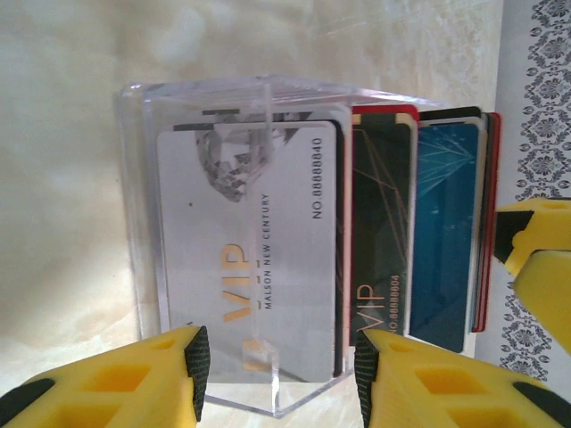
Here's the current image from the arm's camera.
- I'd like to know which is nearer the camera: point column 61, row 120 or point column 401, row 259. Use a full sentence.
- Of point column 61, row 120 and point column 401, row 259, the shallower in depth is point column 61, row 120.
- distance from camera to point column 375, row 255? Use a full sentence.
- Point column 375, row 255 sits 0.128 m from the camera.
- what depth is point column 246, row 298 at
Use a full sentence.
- The estimated depth of point column 246, row 298 from the camera is 0.115 m.
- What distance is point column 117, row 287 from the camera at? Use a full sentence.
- From the lens, point column 117, row 287 is about 0.113 m away.
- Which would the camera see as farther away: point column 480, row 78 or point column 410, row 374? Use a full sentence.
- Given point column 480, row 78 and point column 410, row 374, the farther one from the lens is point column 480, row 78.
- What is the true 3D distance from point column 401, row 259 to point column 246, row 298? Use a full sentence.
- Point column 401, row 259 and point column 246, row 298 are 0.059 m apart.
